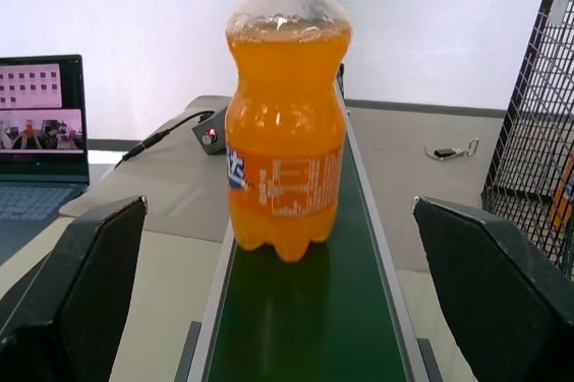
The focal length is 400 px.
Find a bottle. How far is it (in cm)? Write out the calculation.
Position in the image: (287, 118)
Edge pixels: (227, 113), (345, 114)
Span in the image = sqrt((345 - 227)**2 + (114 - 113)**2) = 118 px
True span ~ 6.0 cm
Distance from the camera = focal length * true span / span in the image = 400 * 6.0 / 118 = 20.3 cm
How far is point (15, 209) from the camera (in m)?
0.620
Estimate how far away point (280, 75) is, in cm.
18.4
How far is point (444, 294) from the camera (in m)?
0.090
